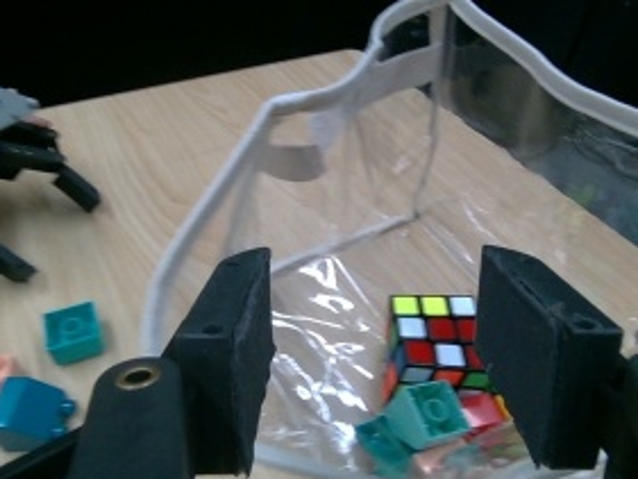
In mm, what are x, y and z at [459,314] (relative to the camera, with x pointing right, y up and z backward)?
(88, -47, -305)

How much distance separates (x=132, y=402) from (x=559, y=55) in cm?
166.3

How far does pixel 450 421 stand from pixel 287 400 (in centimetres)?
10.6

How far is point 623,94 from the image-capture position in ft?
5.984

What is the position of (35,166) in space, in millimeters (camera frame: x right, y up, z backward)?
(-228, 58, -405)

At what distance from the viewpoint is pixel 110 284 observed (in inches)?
15.01

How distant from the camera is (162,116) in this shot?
0.554m

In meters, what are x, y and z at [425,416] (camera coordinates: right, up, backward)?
(0.059, -0.097, -0.266)

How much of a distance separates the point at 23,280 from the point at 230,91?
0.329 meters

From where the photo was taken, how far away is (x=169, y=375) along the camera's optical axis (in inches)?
2.65

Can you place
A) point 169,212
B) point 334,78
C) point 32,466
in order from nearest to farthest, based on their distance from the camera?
1. point 32,466
2. point 169,212
3. point 334,78

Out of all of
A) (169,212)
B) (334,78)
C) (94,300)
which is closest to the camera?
(94,300)

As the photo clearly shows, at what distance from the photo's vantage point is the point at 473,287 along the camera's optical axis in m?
0.401

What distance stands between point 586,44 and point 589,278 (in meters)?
1.285

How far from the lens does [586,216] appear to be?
47.6cm

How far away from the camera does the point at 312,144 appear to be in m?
0.243

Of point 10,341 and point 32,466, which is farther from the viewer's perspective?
point 10,341

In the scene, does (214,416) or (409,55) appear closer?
(214,416)

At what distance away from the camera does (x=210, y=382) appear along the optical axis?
7.2 centimetres

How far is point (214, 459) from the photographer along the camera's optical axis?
0.249 ft

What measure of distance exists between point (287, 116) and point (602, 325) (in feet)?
0.529

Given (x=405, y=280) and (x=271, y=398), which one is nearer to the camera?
(x=271, y=398)

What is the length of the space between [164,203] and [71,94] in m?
0.858
